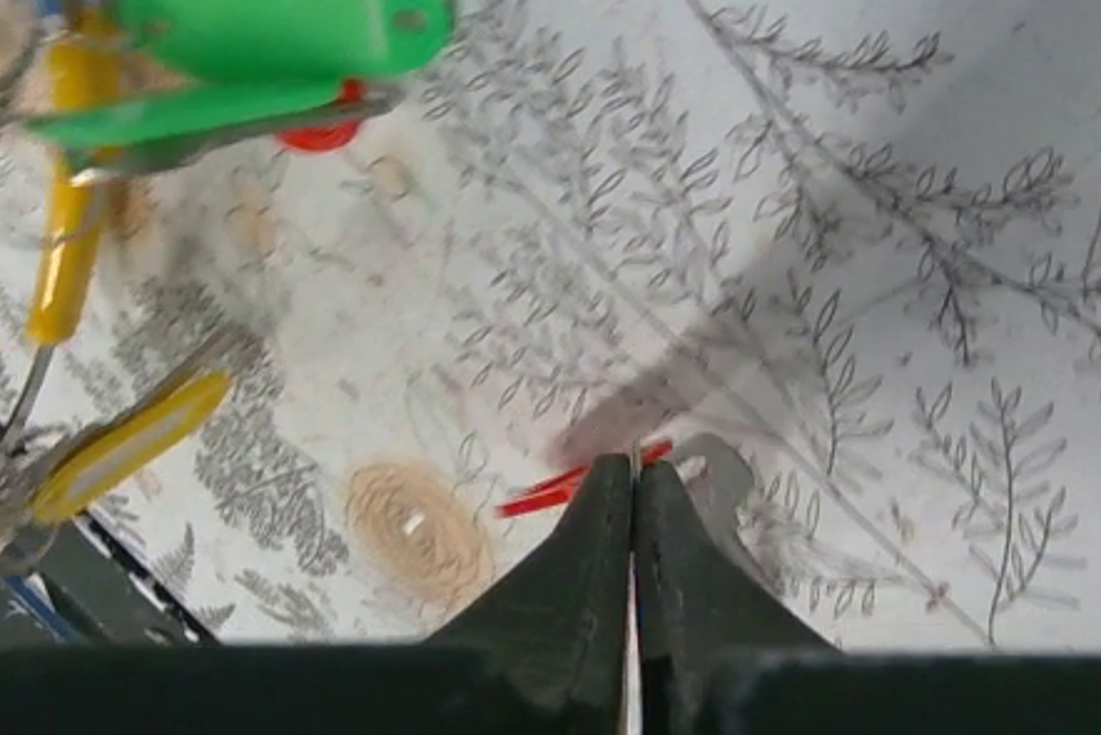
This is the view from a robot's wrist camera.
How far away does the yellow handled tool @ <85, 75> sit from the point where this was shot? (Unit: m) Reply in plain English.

Looking through the camera, the yellow handled tool @ <85, 75> is about 0.162 metres away.

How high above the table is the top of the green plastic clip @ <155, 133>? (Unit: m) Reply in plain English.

The top of the green plastic clip @ <155, 133> is 0.043 metres above the table.

